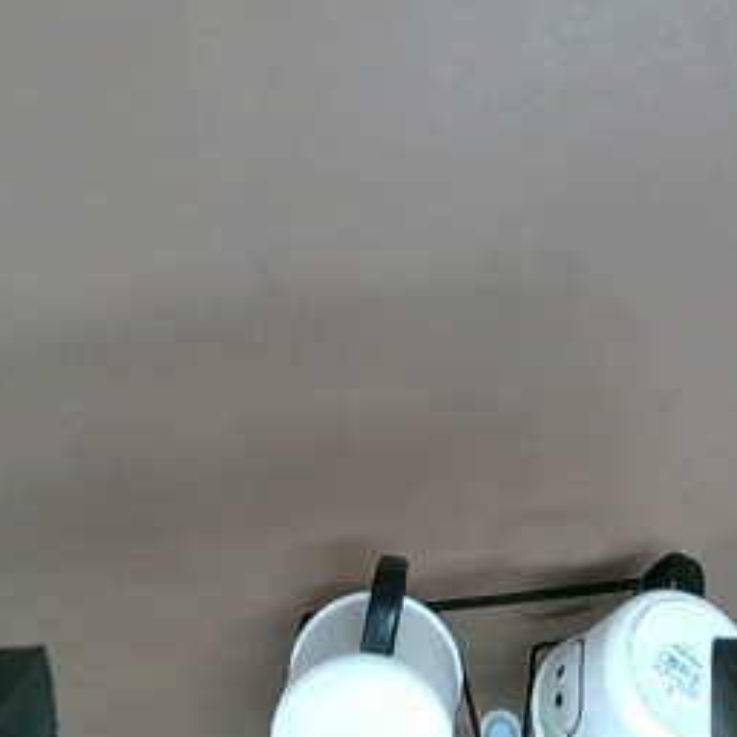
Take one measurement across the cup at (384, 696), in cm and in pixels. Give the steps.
Real size ≈ 7.9 cm
Edges: (289, 683), (455, 706)
Size in pixels = √((455 - 289)² + (706 - 683)²) = 168 px
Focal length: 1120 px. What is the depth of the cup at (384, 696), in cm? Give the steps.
Distance = focal length × real size / size in pixels = 1120 × 7.9 / 168 = 52.7 cm
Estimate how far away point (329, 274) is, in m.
0.642
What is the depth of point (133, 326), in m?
0.645
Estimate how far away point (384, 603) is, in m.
0.549
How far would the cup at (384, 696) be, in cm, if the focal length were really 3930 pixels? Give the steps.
Distance = focal length × real size / size in pixels = 3930 × 7.9 / 168 = 184.8 cm
